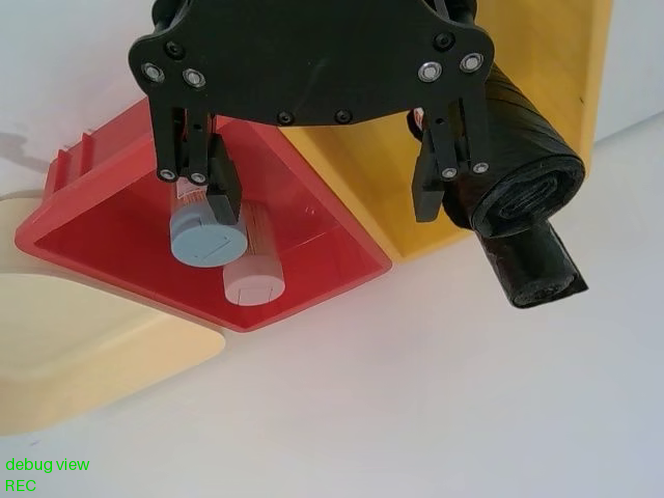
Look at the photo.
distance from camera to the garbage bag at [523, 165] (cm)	15.5
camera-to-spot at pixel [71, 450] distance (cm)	60.5
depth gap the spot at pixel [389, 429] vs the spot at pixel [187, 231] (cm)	13.4
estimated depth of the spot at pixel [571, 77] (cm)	27.7
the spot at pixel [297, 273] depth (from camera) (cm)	43.7
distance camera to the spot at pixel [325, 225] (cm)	42.3
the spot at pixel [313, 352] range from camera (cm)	46.4
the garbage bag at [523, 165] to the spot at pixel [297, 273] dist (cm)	30.8
